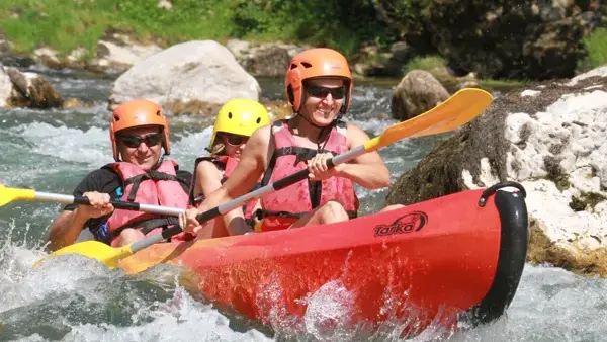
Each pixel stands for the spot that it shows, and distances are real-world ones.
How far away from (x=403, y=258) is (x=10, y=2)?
27868mm

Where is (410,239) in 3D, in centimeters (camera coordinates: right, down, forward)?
(42, 27, 655)

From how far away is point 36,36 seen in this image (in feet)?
105

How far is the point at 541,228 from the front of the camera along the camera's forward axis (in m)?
9.36

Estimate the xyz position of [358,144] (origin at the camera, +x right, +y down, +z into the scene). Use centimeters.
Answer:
(28, -14, 850)

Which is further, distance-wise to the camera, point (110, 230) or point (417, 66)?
point (417, 66)

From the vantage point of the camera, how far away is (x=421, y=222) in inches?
258

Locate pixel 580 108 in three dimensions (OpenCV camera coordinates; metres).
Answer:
(1.62, -0.36, 9.75)

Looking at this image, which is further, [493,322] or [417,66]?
[417,66]

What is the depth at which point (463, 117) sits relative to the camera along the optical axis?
7.21 m

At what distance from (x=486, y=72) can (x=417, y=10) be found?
2.91 metres

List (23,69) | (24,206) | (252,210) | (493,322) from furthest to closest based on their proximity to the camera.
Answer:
(23,69) > (24,206) > (252,210) > (493,322)

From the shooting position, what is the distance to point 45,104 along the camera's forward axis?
21872 mm

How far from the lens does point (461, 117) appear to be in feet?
23.7

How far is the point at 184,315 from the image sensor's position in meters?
7.90

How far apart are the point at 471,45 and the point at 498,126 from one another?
21.9 m

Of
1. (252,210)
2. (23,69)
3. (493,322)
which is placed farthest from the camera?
(23,69)

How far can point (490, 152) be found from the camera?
9.86m

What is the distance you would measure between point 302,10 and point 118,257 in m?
27.9

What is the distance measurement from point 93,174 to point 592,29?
20.0 metres

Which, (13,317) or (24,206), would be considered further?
(24,206)

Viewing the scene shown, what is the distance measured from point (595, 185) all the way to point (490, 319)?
332 cm

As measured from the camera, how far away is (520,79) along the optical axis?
30129mm
